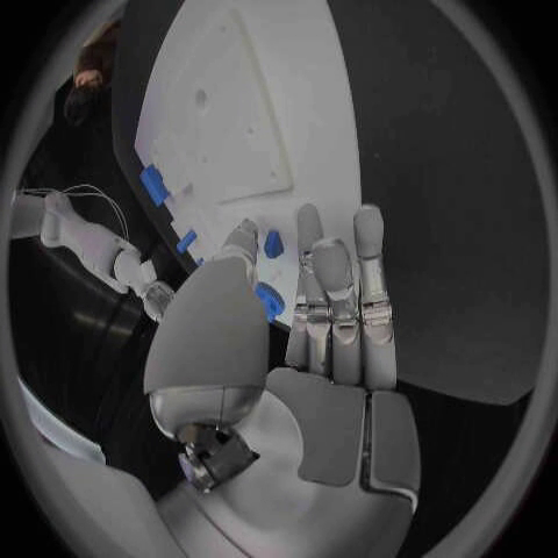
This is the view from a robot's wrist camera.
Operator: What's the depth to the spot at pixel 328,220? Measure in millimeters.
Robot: 119 millimeters from the camera.
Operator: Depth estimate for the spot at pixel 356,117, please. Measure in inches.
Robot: I'd estimate 2.6 inches.
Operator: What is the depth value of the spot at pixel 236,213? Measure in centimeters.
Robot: I'd estimate 17.1 centimeters.
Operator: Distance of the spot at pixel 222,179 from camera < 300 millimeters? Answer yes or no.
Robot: Yes.
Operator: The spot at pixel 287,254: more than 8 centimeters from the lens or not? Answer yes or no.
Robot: Yes.
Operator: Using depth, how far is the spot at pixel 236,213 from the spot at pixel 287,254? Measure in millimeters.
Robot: Around 70 millimeters, point to point.
